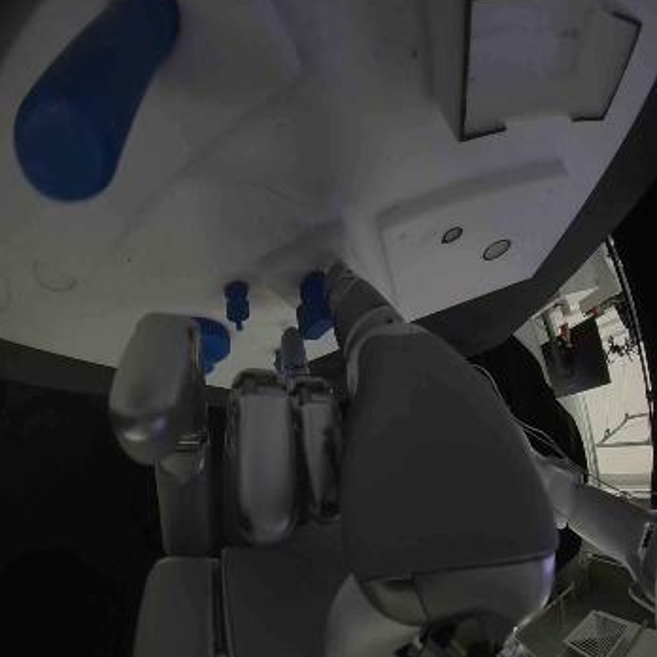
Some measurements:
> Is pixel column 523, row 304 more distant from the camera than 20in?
No.
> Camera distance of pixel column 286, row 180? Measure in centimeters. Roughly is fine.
Around 10cm.
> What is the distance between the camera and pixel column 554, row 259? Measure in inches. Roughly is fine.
Around 8in.
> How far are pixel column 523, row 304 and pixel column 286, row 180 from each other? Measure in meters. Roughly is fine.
Around 0.39m.
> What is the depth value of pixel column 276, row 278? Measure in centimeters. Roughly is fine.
Around 14cm.
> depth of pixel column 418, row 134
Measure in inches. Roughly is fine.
Around 3in.
